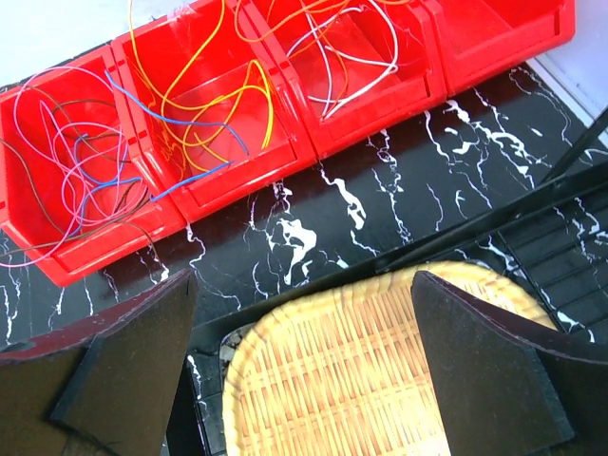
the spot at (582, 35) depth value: 0.323 meters
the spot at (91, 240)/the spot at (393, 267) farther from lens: the spot at (91, 240)
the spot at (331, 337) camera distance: 0.230 meters
